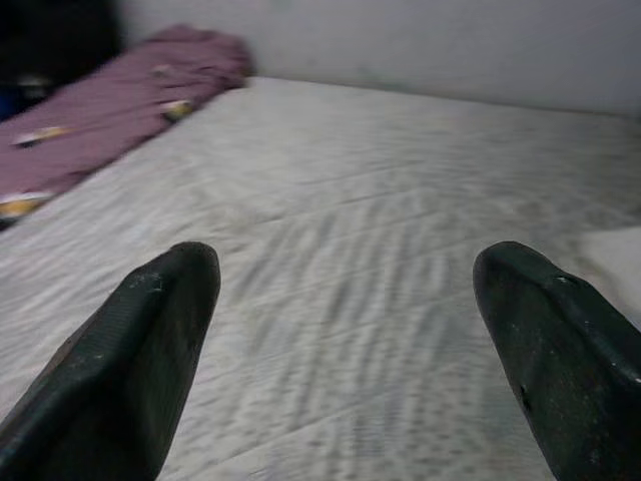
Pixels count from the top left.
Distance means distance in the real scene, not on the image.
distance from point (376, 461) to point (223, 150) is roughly 0.78 m
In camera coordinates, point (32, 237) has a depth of 0.71 m.
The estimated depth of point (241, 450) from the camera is 0.42 m.
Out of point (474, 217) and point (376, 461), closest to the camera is point (376, 461).
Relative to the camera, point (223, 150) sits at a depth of 0.98 m.
